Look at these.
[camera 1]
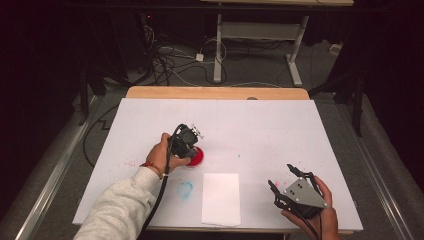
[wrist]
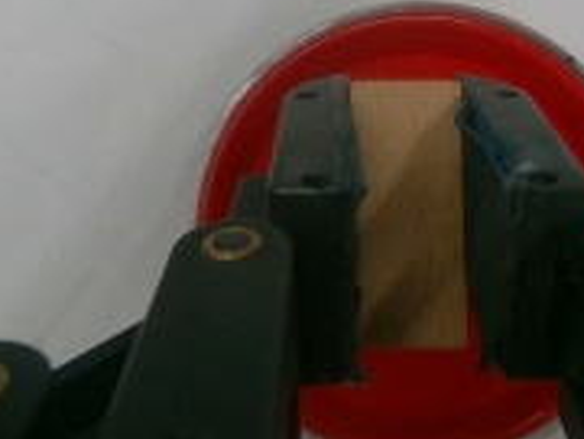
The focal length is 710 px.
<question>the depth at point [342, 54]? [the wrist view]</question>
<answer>4.8 in</answer>
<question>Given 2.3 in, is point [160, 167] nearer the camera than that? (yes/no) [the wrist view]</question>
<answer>no</answer>
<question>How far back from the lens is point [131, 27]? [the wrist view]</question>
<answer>5.7 in</answer>
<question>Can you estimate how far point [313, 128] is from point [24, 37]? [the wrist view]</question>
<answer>3.4 in</answer>
